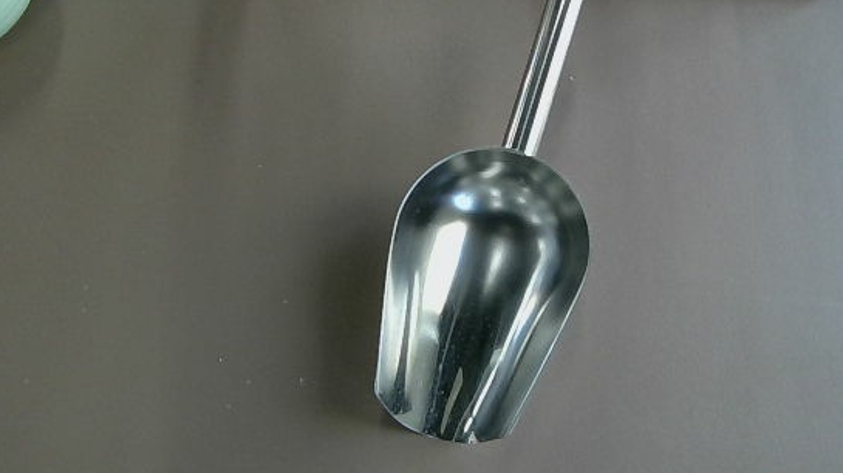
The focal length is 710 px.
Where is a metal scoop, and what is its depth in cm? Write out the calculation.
Location: (489, 237)
Endpoints: (413, 186), (587, 230)
Size in pixels = √((587 - 413)² + (230 - 186)²) = 179 px
Physical size ≈ 8.7 cm
Depth = focal length · physical size / size in pixels = 710 · 8.7 / 179 = 34.5 cm
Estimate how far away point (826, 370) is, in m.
0.375
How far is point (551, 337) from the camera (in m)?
0.346
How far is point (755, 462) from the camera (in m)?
0.363
